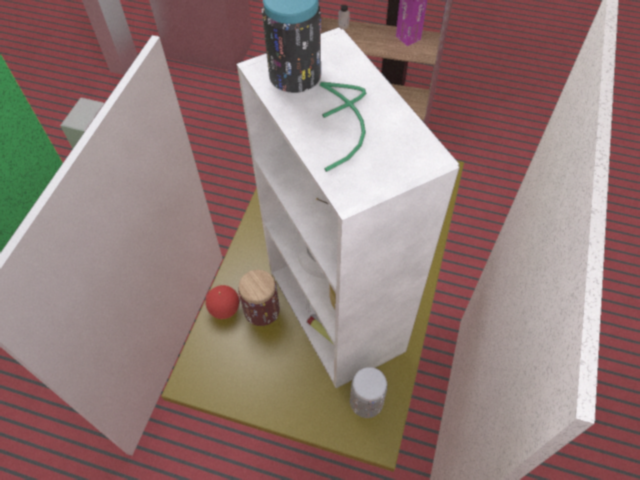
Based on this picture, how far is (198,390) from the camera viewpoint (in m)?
1.272

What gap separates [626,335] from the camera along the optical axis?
7.639ft

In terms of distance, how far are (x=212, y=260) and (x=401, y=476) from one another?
1.089m

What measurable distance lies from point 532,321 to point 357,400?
0.364 metres

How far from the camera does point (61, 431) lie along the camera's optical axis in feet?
7.049

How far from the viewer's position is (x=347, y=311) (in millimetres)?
977

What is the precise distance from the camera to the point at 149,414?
2.164m

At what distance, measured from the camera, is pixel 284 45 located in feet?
2.585

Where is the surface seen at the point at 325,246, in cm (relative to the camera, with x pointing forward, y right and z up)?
(96.6, 0.9, -1.1)

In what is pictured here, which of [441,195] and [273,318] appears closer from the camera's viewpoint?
[441,195]

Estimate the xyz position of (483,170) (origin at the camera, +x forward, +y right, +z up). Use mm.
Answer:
(2784, 765, 325)

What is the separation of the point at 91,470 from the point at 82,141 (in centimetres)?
126.7

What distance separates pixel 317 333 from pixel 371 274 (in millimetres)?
454

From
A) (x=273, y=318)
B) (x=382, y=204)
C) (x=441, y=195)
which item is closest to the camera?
(x=382, y=204)

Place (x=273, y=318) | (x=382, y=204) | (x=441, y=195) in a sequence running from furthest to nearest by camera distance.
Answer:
(x=273, y=318) → (x=441, y=195) → (x=382, y=204)

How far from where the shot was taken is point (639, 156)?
9.254 ft

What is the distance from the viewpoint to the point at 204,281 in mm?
2388

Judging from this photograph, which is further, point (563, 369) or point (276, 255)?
point (276, 255)

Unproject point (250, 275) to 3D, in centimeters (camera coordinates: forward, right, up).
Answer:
(128.2, -15.0, -7.6)

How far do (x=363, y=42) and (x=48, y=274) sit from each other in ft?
5.044

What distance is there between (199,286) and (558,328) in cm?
169.1

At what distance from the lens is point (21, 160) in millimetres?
2216
